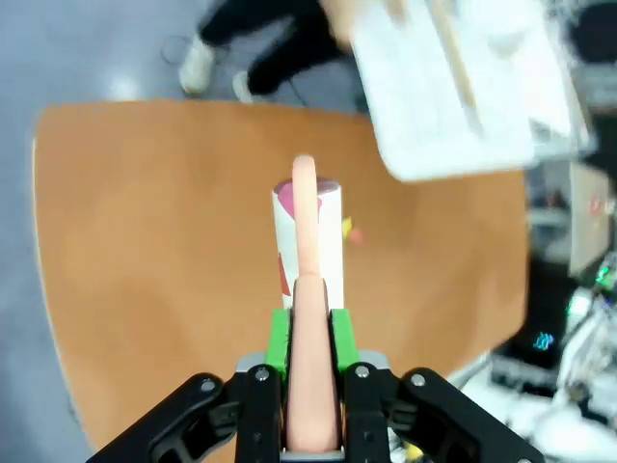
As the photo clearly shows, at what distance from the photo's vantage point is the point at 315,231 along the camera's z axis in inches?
6.90

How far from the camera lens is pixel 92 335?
383mm

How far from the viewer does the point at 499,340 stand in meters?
0.896

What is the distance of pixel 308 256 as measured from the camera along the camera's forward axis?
17.5 centimetres

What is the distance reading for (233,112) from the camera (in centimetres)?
47.3

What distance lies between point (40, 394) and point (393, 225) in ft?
4.294

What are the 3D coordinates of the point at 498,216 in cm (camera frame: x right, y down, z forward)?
(51.8, -5.6, 85.7)

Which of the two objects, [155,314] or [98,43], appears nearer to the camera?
[155,314]

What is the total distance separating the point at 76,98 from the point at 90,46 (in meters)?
0.211

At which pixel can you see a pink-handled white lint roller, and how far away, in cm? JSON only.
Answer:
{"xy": [330, 242], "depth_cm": 19.9}

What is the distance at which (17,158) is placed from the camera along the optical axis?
0.871 metres

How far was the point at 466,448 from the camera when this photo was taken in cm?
8.2

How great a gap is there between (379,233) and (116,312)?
450 mm

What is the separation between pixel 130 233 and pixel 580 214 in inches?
82.41

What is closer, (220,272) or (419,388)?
(419,388)

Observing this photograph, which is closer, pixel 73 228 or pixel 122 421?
pixel 73 228

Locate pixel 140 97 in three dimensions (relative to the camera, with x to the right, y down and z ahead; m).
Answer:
(-0.607, -0.502, 1.094)

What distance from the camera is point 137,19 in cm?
104.5
